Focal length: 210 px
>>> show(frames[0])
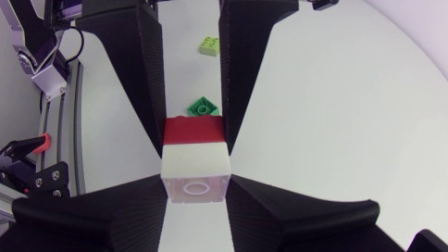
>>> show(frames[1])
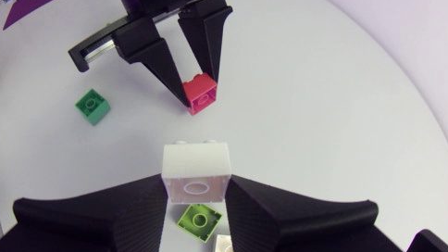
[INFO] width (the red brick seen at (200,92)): 0.032 m
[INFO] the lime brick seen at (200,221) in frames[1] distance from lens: 0.179 m
